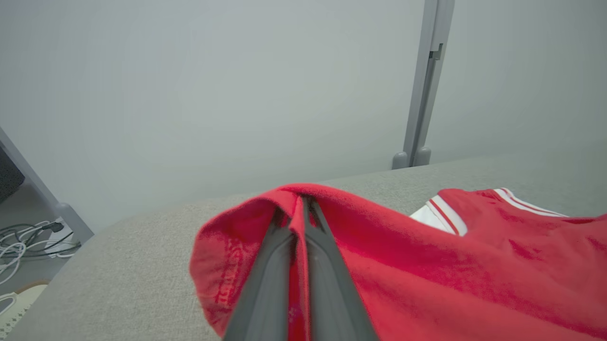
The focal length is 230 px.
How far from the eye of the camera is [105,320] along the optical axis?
20.3 centimetres

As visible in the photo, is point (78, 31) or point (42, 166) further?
point (42, 166)

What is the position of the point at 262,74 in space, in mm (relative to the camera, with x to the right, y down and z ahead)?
(-84, -191, 485)

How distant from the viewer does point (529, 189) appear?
0.929 feet

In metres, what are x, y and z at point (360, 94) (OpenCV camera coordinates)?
(0.132, -0.163, 0.536)

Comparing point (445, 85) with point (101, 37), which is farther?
point (445, 85)

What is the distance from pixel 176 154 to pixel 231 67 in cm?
24.5

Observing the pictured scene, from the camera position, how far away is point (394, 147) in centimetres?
62.2

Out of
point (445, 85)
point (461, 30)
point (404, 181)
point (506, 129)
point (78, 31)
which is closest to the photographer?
point (404, 181)

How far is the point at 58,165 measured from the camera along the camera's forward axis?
0.522 m

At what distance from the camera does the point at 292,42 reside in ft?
1.512

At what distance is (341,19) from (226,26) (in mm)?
220

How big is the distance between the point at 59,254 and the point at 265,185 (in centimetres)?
76.2

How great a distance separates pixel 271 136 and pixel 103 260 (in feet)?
1.244

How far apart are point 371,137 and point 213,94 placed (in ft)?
1.264

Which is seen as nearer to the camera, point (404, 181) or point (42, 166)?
point (404, 181)

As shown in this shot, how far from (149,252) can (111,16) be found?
1.374ft

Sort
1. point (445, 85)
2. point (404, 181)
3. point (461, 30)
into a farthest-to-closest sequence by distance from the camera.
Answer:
1. point (445, 85)
2. point (461, 30)
3. point (404, 181)

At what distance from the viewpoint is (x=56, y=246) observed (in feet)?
2.514

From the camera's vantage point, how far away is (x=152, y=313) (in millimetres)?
203

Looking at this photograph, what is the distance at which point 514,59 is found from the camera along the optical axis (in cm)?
52.8

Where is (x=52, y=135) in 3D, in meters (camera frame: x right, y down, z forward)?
(-0.545, -0.068, 0.484)

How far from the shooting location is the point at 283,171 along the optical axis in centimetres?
61.6
